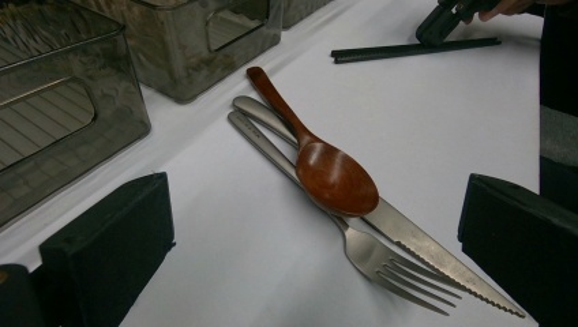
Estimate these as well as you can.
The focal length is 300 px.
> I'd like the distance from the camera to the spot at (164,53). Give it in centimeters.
About 21.4 centimeters from the camera.
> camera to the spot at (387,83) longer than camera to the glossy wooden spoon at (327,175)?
yes
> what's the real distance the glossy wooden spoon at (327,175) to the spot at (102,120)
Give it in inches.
That's roughly 5.7 inches.
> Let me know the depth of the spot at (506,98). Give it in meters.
Its depth is about 0.299 meters.
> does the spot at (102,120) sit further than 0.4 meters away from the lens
no
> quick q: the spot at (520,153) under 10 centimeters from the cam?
no
